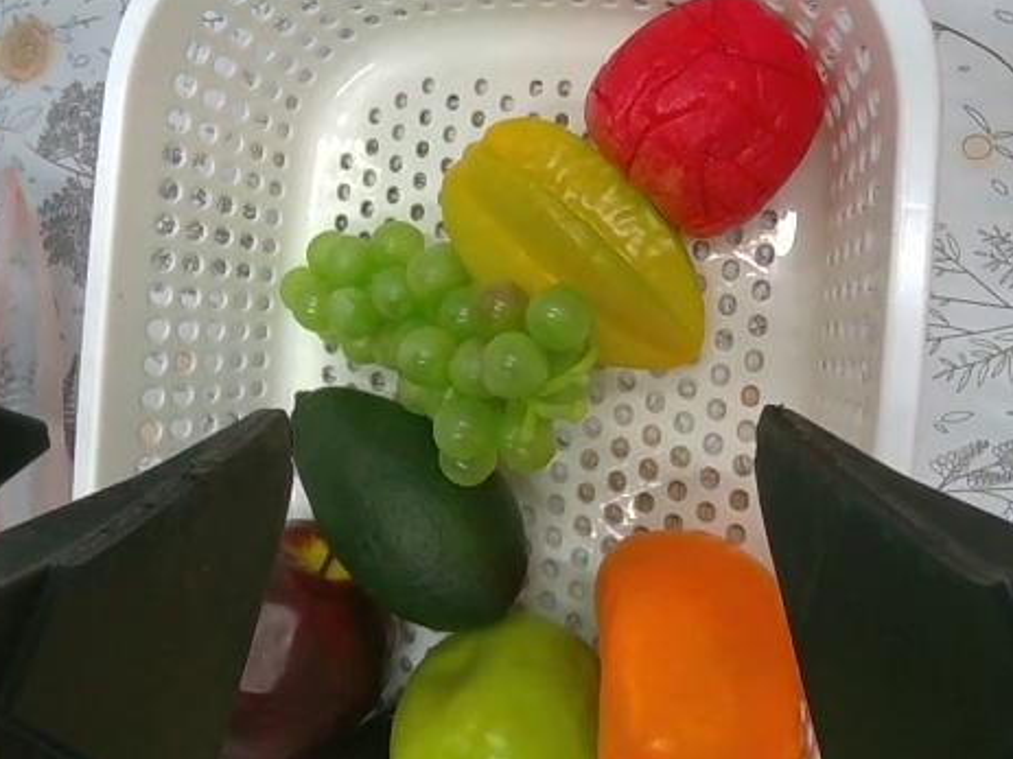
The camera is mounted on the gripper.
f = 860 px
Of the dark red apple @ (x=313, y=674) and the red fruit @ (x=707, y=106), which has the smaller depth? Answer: the red fruit
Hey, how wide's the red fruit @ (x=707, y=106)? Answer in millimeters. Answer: 60 millimeters
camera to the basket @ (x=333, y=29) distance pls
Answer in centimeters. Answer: 30.9 centimeters
